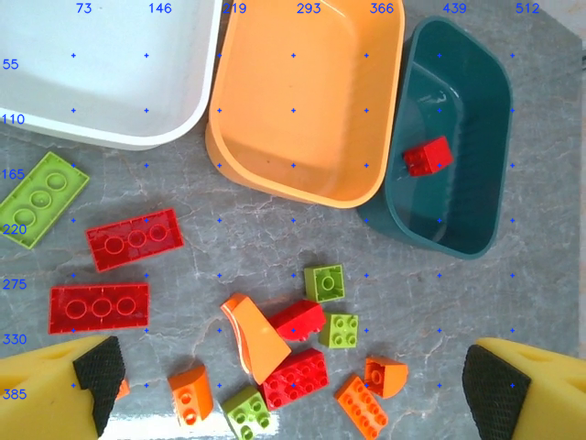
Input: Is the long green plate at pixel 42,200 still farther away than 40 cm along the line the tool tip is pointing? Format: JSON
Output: {"value": false}
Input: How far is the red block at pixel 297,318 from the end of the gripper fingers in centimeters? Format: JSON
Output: {"value_cm": 22.5}
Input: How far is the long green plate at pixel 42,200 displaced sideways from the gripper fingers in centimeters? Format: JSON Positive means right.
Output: {"right_cm": -17.8}
